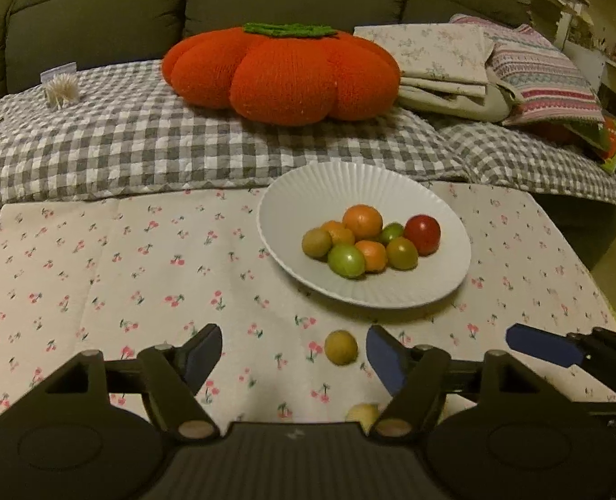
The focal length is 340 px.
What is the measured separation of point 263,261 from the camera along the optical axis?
322mm

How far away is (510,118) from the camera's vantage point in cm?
56.9

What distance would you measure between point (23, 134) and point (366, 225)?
1.678 feet

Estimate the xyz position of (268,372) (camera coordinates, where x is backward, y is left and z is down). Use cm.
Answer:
(-23.9, 2.9, 9.2)

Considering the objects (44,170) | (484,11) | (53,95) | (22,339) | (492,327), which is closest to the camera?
(22,339)

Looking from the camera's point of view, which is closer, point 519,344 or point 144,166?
point 519,344

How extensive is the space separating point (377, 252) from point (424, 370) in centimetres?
21.9

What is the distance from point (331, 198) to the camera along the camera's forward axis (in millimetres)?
378

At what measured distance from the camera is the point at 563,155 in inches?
22.00

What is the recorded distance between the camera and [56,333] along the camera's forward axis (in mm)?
228

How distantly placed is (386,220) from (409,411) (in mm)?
323

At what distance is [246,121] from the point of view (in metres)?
0.417

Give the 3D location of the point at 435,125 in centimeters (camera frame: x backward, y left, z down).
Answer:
(-62.7, -26.7, -25.8)

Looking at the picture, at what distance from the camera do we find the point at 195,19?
0.688 m

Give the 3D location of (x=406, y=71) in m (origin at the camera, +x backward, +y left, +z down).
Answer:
(-0.566, -0.195, -0.347)

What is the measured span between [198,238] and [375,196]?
206 millimetres

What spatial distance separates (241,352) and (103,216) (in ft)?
0.807

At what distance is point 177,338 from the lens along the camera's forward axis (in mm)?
251

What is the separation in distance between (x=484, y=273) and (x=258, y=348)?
0.849ft

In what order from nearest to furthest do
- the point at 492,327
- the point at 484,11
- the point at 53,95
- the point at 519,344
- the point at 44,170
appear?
the point at 519,344 → the point at 492,327 → the point at 44,170 → the point at 53,95 → the point at 484,11

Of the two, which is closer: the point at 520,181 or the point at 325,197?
the point at 325,197

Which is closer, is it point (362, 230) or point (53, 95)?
point (362, 230)

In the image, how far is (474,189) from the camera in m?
0.438
